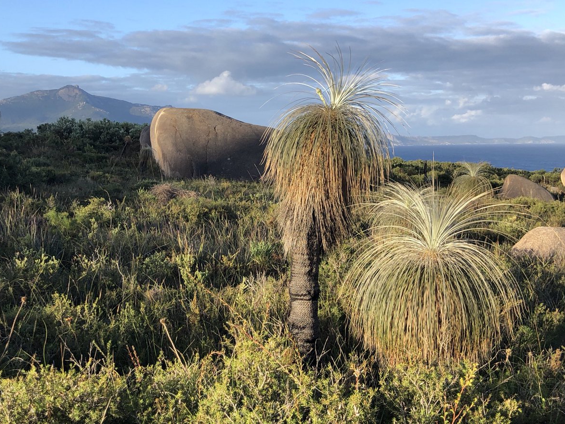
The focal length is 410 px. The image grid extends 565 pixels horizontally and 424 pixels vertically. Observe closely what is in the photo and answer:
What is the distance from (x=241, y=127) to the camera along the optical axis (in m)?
13.1

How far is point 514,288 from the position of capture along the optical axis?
425 cm

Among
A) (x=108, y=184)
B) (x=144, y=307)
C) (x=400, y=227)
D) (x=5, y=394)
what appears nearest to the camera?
(x=5, y=394)

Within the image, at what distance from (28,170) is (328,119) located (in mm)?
8210

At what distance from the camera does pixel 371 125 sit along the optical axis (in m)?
3.11

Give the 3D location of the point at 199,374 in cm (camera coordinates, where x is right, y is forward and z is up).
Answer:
(-60, 299, -117)

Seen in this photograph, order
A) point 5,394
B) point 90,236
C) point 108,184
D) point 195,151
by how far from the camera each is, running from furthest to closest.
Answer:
point 195,151
point 108,184
point 90,236
point 5,394

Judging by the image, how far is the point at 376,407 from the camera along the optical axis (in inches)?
105

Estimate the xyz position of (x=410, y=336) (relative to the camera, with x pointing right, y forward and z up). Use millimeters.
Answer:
(987, 3187, -959)

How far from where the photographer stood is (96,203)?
7.08 metres

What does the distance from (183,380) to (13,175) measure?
7400 mm

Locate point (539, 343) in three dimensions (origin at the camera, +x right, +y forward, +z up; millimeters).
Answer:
(2425, 3911, -1239)

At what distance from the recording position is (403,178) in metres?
12.8

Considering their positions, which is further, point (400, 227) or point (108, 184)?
point (108, 184)

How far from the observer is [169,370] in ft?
9.91

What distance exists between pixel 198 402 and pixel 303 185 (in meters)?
1.60

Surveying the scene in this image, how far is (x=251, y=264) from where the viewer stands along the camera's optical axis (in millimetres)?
5460

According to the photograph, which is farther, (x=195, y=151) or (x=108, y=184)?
(x=195, y=151)

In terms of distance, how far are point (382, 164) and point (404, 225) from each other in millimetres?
1204

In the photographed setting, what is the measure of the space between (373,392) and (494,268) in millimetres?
1459

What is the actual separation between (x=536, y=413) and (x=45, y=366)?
370cm

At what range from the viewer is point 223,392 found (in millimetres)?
2484
